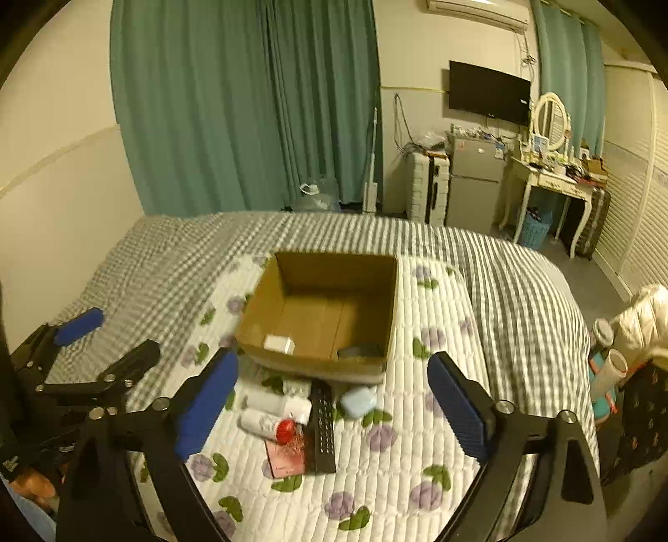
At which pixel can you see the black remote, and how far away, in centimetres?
324,425, 32 centimeters
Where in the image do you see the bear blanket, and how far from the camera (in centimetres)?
Not in frame
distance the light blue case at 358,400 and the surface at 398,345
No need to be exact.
12 centimeters
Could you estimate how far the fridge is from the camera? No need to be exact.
159 centimeters
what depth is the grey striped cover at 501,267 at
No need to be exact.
50 centimeters
